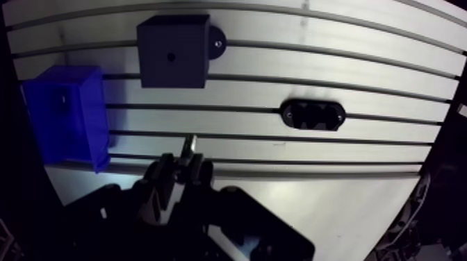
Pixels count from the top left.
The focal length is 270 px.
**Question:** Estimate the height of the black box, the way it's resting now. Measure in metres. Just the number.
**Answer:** 0.072

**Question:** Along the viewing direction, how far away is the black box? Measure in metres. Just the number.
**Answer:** 0.272

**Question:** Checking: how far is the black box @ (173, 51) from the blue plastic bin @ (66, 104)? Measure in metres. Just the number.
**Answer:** 0.236

